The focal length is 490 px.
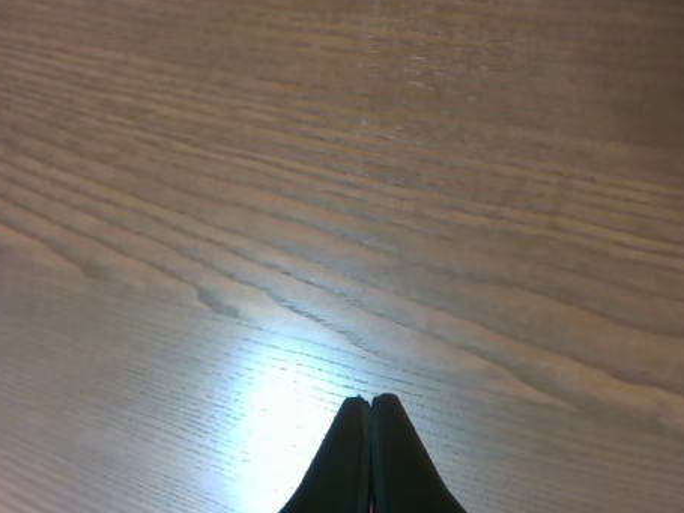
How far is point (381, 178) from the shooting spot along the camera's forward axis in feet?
0.816

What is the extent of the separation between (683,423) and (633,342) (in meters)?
0.044

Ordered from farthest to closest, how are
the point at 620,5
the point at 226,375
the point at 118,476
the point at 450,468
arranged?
the point at 118,476
the point at 226,375
the point at 450,468
the point at 620,5

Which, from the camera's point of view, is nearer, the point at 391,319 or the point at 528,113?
the point at 528,113

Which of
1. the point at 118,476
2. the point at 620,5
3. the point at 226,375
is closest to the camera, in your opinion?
the point at 620,5

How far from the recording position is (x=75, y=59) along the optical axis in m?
0.293

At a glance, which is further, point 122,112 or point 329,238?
point 122,112

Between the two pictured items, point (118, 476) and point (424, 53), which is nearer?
point (424, 53)

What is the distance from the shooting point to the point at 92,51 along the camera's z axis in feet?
0.950

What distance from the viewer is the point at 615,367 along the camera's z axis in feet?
0.740

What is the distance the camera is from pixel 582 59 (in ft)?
0.711

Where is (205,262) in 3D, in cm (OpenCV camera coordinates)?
(-7.7, 0.3, 28.2)

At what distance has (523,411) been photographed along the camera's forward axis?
0.240 meters

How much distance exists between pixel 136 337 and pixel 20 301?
0.089 meters

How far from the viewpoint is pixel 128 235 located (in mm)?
295

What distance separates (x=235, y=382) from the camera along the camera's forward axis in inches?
11.17

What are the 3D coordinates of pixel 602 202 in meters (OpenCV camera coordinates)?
(0.121, -0.025, 0.220)

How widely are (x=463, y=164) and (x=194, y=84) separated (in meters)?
0.154

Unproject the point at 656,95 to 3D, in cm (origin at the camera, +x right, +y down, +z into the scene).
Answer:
(14.1, -7.2, 21.0)

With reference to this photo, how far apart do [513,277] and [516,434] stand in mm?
80

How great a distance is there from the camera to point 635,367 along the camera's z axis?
22.3 centimetres

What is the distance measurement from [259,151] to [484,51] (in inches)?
4.95

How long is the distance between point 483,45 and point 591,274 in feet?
0.395
